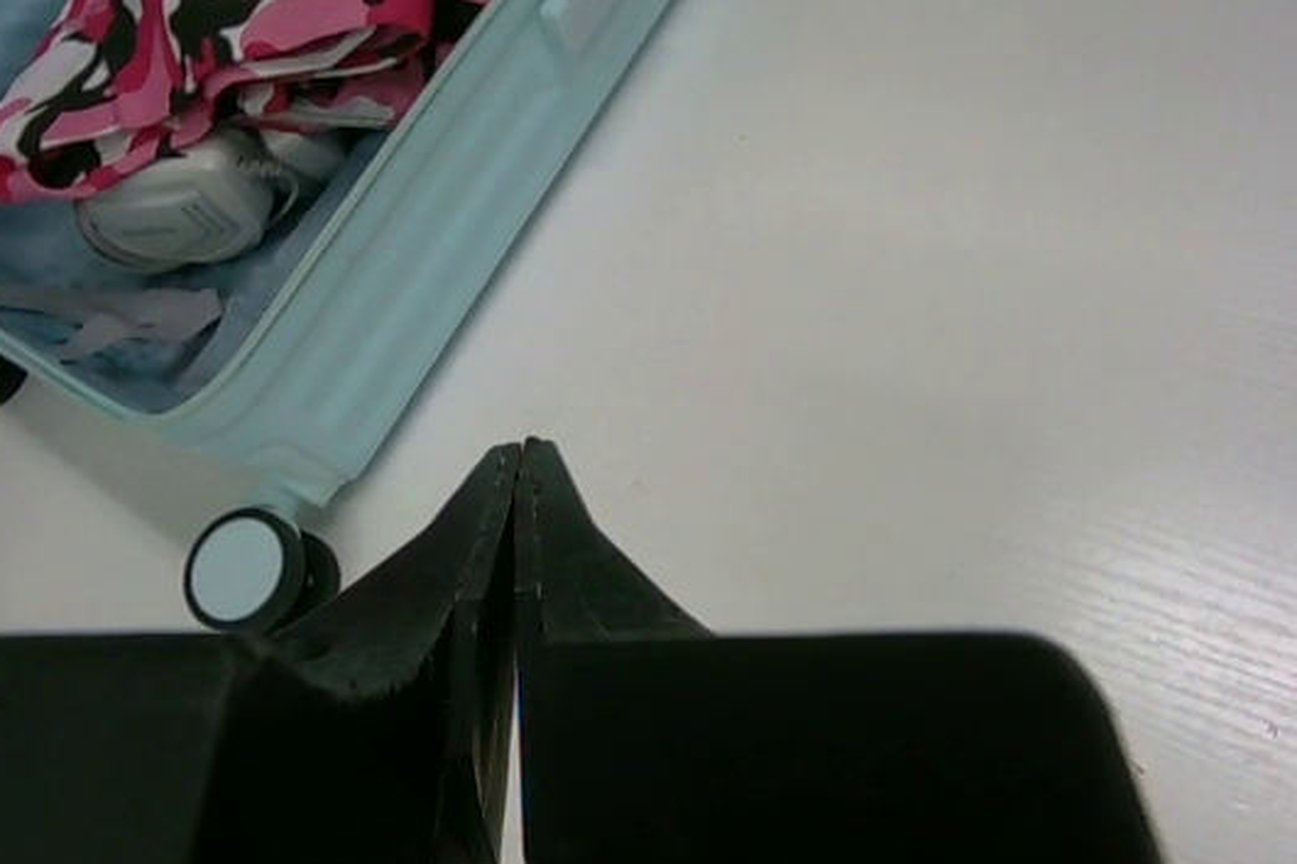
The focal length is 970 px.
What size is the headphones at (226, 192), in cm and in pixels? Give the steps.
Physical size ≈ 15.6 cm
Endpoints: (104, 255), (337, 135)
Apparent size = √((337 − 104)² + (255 − 135)²) = 262 px
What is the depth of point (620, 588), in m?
0.09
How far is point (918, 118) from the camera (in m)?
0.45
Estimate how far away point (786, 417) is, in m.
0.40
